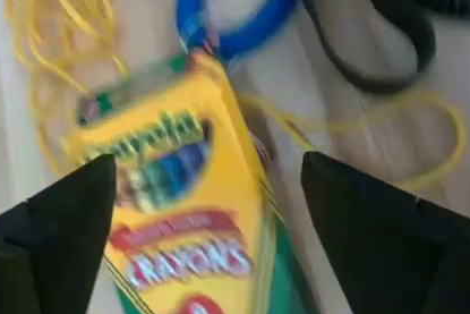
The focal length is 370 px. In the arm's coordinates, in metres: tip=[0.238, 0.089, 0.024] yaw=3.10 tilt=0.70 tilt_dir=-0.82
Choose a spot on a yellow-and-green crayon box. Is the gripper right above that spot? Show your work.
Yellow-and-green crayon box: pixel (174, 210)
Spot straight below the gripper: (254, 170)
Error right in the image: about -0.031 m
Error up in the image: about -0.016 m
Image right, in the arm's axes = (cos(yaw), sin(yaw)) = (cos(3.10), sin(3.10)) = (-0.999, 0.042)
Image up, in the arm's axes = (-sin(yaw), cos(yaw)) = (-0.042, -0.999)
Move = error right * image right + error up * image up = -0.031 * (-0.999, 0.042) + (-0.016) * (-0.042, -0.999) = (0.032, 0.015) m
Target = tip + move = (0.238, 0.089) + (0.032, 0.015) = (0.270, 0.104) m
Distance to move = sqrt(0.032^2 + 0.015^2) = 0.035 m
Lined up (within 0.02 m)? 0.035 >= 0.02, so no
